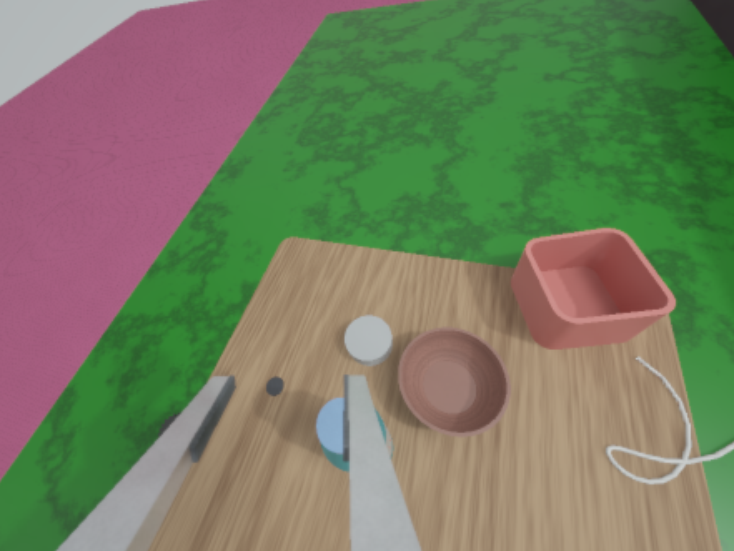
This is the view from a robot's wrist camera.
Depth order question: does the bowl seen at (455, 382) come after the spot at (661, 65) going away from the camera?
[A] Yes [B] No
[B] No
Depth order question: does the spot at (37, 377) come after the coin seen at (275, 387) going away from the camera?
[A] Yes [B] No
[A] Yes
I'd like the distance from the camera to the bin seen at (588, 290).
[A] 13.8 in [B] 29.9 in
[A] 13.8 in
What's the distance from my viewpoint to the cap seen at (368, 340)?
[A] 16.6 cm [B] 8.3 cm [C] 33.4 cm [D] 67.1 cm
[C] 33.4 cm
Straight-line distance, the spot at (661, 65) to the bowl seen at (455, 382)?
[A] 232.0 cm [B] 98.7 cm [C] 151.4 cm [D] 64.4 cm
[D] 64.4 cm
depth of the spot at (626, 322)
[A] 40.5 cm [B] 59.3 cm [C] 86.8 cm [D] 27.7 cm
[D] 27.7 cm
